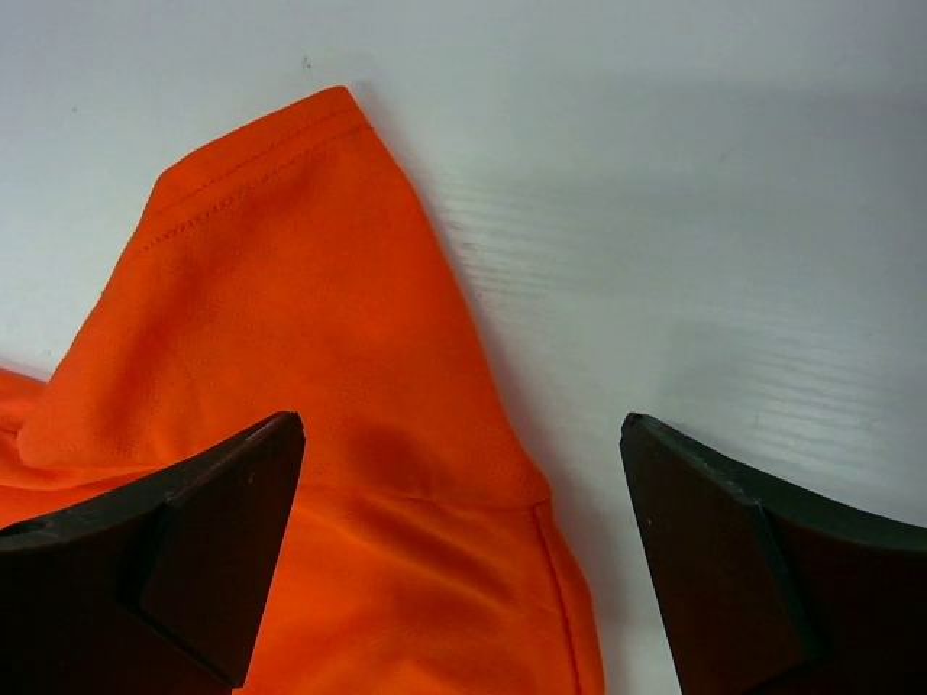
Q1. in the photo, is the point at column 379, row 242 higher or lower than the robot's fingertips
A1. higher

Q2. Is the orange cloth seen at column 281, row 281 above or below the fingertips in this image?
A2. above

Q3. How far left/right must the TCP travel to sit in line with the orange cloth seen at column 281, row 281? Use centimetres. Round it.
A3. left: 6

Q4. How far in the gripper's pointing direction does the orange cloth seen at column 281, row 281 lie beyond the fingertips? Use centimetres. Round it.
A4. 5

